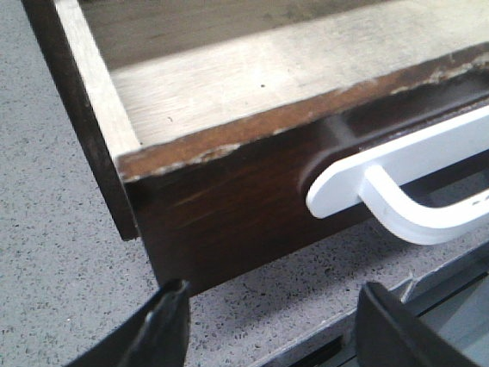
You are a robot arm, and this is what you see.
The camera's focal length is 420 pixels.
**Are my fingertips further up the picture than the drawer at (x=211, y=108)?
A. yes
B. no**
B

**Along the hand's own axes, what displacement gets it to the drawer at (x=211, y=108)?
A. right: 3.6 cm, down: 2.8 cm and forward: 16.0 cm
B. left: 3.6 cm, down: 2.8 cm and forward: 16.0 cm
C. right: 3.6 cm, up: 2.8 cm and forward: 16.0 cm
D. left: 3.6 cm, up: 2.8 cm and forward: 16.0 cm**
D

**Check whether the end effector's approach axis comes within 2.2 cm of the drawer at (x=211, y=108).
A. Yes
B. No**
B

